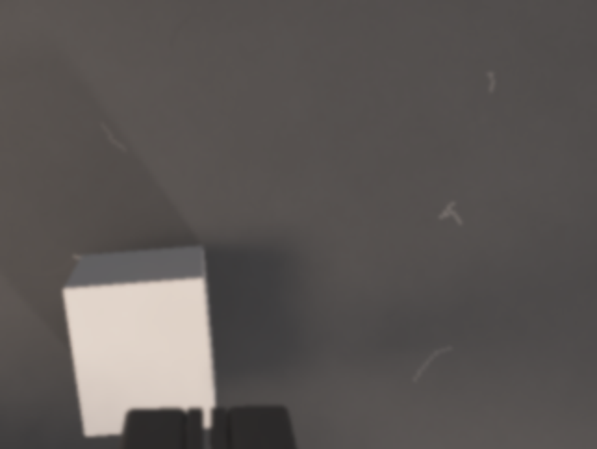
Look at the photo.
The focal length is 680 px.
### State how much farther from the camera the surface at (236, 349) is than the block near (139, 334).
A: 8.5 cm
B: 2.3 cm
C: 4.4 cm
B

### State how much farther from the camera the surface at (568, 251) is than the surface at (4, 95).
A: 2.2 cm
B: 4.6 cm
C: 9.6 cm
D: 1.1 cm
A

### what is distance of the surface at (267, 54) to the camera
A: 6.0 cm
B: 12.1 cm
B

### Checking: how far is the surface at (267, 54) from the block near (139, 334)?
A: 5.4 cm
B: 2.6 cm
A

### Give me the depth of the surface at (466, 93).
A: 12.7 cm
B: 7.4 cm
A

### Tell me how far into the scene the surface at (525, 177) sits, measured from the camera.
A: 13.3 cm
B: 9.5 cm
A

### Estimate how far the surface at (568, 251) lies from the surface at (525, 177) in the physical scene.
1.8 cm

